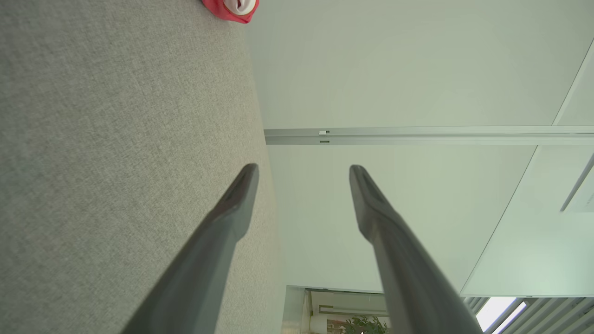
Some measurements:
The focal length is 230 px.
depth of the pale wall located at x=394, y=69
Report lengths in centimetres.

66.6 centimetres or so.

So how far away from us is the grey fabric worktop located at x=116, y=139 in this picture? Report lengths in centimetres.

It's roughly 14.2 centimetres from the lens.

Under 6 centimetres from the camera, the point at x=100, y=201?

No

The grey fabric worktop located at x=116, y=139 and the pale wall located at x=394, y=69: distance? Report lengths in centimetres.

My estimate is 70.7 centimetres.

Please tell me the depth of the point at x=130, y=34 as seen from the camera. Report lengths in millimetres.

147 millimetres.

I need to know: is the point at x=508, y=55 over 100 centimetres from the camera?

No

